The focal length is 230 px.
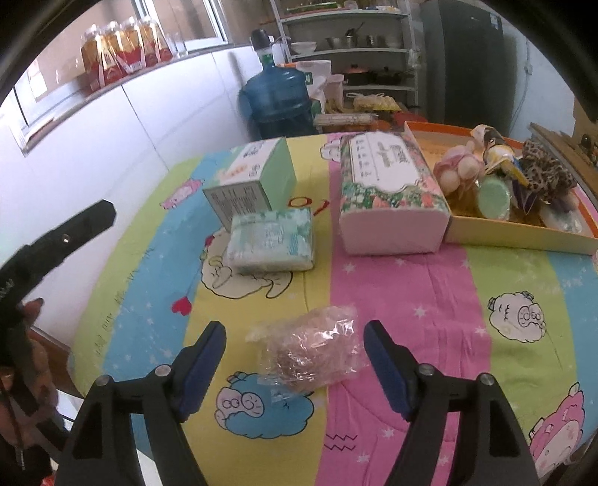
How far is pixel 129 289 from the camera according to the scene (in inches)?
9.69

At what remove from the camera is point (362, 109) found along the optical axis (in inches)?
42.39

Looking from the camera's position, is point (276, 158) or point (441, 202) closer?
point (441, 202)

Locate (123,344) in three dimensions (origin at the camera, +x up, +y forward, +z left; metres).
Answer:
(-0.095, 0.197, 0.198)

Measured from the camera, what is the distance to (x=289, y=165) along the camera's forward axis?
0.836 ft

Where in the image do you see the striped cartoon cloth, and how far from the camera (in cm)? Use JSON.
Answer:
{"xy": [411, 292], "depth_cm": 16.5}

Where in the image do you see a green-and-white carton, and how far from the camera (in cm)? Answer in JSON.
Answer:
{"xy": [250, 180], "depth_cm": 18.9}

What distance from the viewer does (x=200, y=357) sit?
0.080m

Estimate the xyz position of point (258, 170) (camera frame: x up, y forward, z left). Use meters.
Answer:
(0.082, 0.194, 0.034)

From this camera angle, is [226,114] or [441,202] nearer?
[441,202]

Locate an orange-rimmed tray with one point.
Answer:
(516,232)

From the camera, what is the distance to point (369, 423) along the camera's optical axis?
11.8 centimetres

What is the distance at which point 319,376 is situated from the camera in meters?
0.133

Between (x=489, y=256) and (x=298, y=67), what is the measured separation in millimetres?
1272

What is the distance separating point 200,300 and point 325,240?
13.4 cm

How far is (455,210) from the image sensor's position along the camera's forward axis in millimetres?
195

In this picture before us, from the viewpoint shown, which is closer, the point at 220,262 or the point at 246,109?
the point at 220,262

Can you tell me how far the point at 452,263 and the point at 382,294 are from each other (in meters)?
0.074

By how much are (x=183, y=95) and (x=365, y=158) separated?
1.963ft

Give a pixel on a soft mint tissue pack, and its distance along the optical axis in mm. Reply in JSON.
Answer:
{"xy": [273, 239], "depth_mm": 191}

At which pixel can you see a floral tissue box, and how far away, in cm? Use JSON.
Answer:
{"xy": [389, 194], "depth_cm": 15.1}

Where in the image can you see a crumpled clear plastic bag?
(310,351)

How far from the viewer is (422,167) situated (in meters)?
0.167
